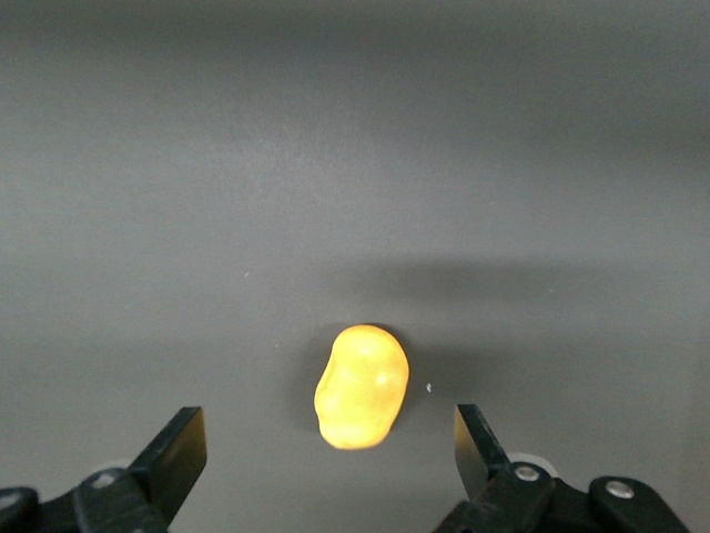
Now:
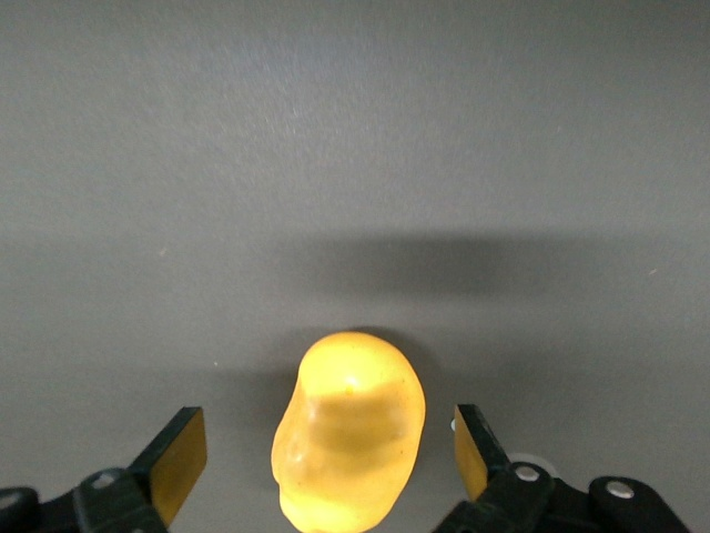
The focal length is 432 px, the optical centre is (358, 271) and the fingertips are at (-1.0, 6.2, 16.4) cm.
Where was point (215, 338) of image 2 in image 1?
[277, 329]
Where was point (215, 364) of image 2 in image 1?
[276, 346]
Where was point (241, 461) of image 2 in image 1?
[290, 410]
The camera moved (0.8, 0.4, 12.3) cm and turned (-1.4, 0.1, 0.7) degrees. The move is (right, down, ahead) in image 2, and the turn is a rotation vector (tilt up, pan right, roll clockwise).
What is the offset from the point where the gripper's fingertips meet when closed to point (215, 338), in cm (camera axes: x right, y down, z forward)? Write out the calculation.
Match in image 1: (277, 329)
Lens distortion: small
With the camera's turn undone = (277, 329) rotated by (1.4, -0.1, -0.7) degrees = (277, 319)
Parallax in x = 277 - 215 = 62 px
Pixels from centre = 277 - 358 = -81 px
Depth = (focal length × move right - pixels from centre × move ahead) / parallax = (432 × 0.8 - (-81) × 12.3) / 62 = (345.6 - (-996.3)) / 62 = 1341.9 / 62 = 21.6 cm
Right of the camera = (x - centre x) × depth / focal length = (215 - 358) × 21.6 / 432 = -7.2 cm
Down from the camera = (y - centre y) × depth / focal length = (338 - 271) × 21.6 / 432 = 3.4 cm
Offset = (right, down, depth) - fingertips = (-7.2, 3.4, 21.6) - (-1.0, 6.2, 16.4) = (-6.2, -2.8, 5.2) cm
Between the fingers? no
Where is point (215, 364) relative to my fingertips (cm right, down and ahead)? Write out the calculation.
Match in image 1: (276, 346)
Lens distortion: small
With the camera's turn undone = (276, 346) rotated by (1.4, -0.1, -0.7) degrees = (276, 336)
Parallax in x = 276 - 215 = 61 px
Pixels from centre = 276 - 358 = -82 px
Depth = (focal length × move right - pixels from centre × move ahead) / parallax = (432 × 0.8 - (-82) × 12.3) / 61 = (345.6 - (-1008.6)) / 61 = 1354.2 / 61 = 22.2 cm
Right of the camera = (x - centre x) × depth / focal length = (215 - 358) × 22.2 / 432 = -7.3 cm
Down from the camera = (y - centre y) × depth / focal length = (364 - 271) × 22.2 / 432 = 4.8 cm
Offset = (right, down, depth) - fingertips = (-7.3, 4.8, 22.2) - (-1.0, 6.2, 16.4) = (-6.3, -1.4, 5.8) cm
Between the fingers? no
